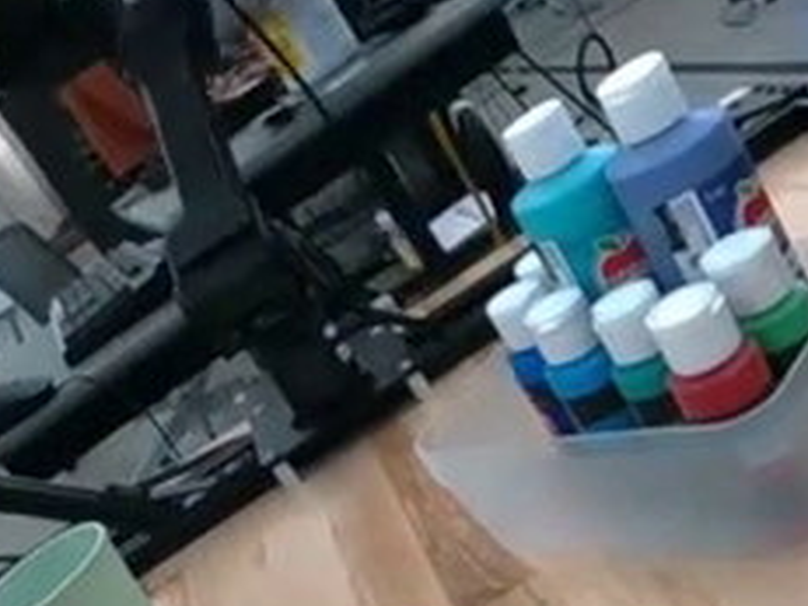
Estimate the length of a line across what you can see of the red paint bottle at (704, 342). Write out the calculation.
Actual span ≈ 4.8 cm
Edge pixels: (681, 288), (735, 414)
Apparent span = sqrt((735 - 681)^2 + (414 - 288)^2) = 137 px
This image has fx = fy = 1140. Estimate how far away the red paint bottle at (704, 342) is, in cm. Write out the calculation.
Distance = focal length * actual span / apparent span = 1140 * 4.8 / 137 = 39.9 cm
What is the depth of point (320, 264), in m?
0.757
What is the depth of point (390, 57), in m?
1.161
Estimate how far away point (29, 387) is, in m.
1.139
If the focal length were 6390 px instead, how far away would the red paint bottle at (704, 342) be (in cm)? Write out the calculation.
Distance = focal length * actual span / apparent span = 6390 * 4.8 / 137 = 223.9 cm
